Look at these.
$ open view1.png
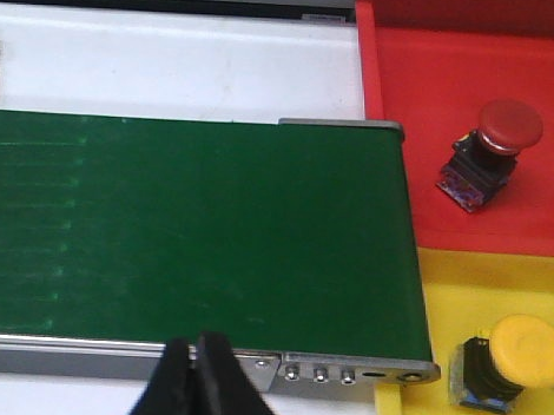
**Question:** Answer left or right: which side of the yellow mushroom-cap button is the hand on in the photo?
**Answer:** left

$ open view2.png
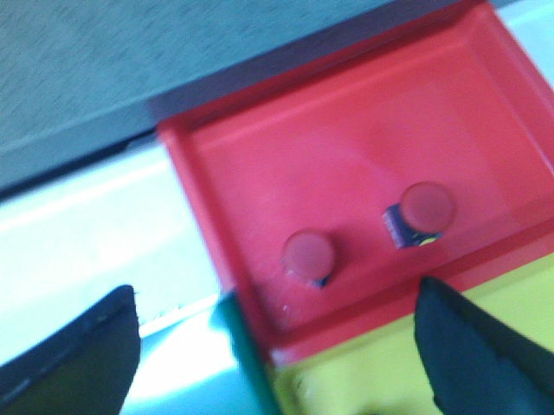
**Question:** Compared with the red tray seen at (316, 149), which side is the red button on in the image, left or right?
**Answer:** right

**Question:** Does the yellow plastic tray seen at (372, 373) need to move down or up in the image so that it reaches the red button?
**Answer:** up

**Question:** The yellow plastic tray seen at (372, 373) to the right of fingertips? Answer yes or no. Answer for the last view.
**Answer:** yes

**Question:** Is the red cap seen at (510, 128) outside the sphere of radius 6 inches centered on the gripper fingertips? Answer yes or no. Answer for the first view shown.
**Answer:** yes

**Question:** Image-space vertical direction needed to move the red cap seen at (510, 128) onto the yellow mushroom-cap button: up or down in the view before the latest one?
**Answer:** down

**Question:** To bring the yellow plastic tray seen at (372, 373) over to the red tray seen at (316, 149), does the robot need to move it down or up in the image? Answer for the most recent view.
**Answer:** up

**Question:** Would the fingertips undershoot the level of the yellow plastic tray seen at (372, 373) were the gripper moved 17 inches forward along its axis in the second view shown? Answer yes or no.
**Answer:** no

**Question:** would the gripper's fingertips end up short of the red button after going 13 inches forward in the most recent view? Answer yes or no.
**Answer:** no

